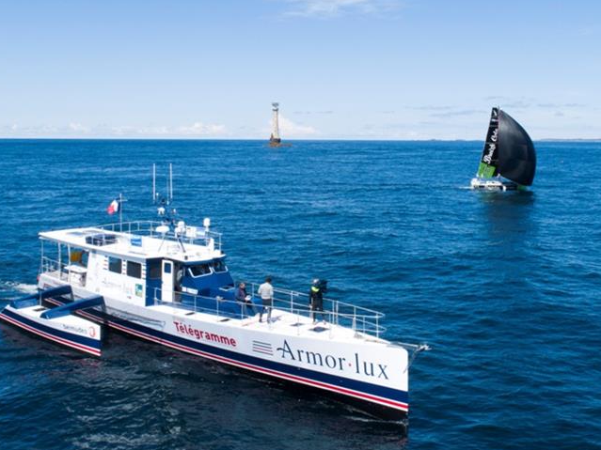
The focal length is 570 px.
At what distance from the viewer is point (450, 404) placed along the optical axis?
22.2 m

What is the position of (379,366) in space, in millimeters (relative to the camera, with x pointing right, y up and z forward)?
(2922, -5250, 21198)

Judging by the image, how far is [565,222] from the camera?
6184cm

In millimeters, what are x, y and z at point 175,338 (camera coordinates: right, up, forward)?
(-5809, -5290, 26761)

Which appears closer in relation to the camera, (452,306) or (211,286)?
(211,286)

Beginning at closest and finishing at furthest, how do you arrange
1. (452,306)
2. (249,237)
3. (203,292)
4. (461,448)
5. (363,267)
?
(461,448) < (203,292) < (452,306) < (363,267) < (249,237)

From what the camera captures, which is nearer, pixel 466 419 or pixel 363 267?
pixel 466 419

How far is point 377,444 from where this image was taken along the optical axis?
19712 mm

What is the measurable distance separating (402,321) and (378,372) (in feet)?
32.1

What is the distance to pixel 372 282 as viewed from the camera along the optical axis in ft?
125

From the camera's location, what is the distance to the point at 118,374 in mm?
25004

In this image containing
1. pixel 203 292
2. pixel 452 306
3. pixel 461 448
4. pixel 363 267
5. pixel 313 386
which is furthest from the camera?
pixel 363 267

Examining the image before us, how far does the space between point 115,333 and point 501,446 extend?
19.3 meters

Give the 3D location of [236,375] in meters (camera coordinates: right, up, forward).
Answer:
(-2.76, -6.50, 24.85)

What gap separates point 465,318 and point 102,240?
65.8ft

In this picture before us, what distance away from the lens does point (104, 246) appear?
1180 inches

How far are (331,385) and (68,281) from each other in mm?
16912

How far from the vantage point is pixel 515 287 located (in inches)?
1459

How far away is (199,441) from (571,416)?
13467 millimetres

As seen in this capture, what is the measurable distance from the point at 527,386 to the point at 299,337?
31.5 feet

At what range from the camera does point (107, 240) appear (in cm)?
3105

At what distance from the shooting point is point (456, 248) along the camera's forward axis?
48.5 metres

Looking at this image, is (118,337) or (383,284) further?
(383,284)
